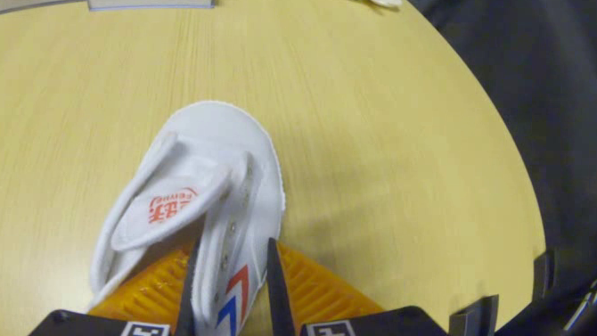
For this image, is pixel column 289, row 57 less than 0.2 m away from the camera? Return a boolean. false
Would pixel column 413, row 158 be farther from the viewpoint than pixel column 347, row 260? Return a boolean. true
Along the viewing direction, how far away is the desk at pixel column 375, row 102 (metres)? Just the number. 0.296
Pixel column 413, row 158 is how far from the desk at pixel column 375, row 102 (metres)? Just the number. 0.077
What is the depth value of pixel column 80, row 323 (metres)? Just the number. 0.057
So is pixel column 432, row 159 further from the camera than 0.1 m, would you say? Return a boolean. true
